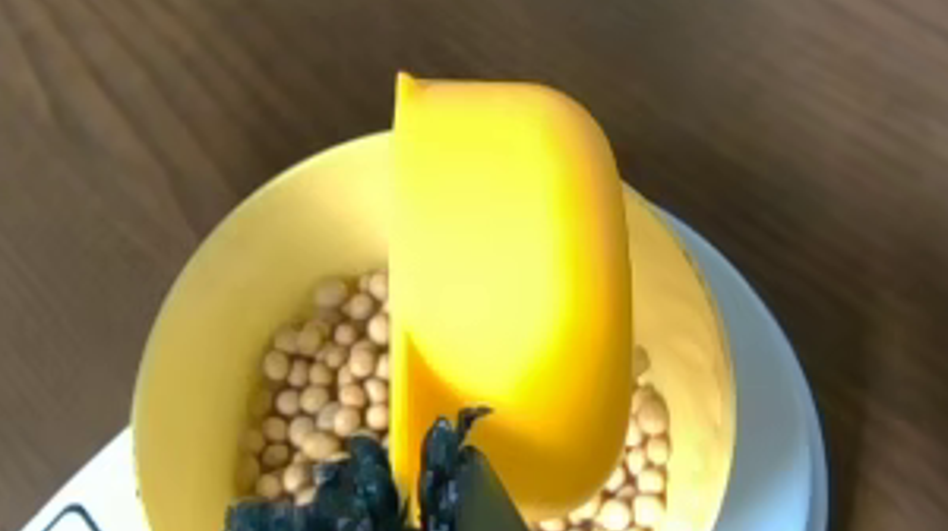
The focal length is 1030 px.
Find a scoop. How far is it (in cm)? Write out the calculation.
Position in the image: (510, 339)
Edges: (396, 297), (630, 297)
Apparent size = 630 - 396 = 234 px
Real size: about 2.9 cm
Depth = focal length * real size / apparent size = 1030 * 2.9 / 234 = 12.8 cm
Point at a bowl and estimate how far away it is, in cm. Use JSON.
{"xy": [301, 232], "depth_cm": 24.1}
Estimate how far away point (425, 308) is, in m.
0.120
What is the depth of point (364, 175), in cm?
23.4
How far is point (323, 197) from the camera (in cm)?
23.7
